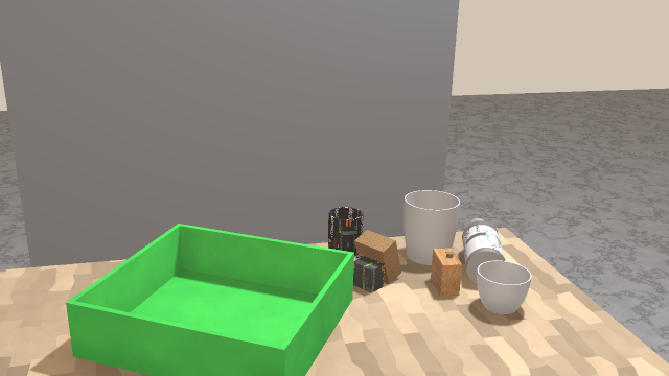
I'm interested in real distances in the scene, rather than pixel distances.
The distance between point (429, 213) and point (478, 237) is 97 millimetres.
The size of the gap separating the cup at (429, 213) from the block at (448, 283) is 40 millimetres.
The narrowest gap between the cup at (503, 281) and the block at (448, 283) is 26 millimetres.
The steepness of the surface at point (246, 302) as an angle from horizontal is 0 deg.
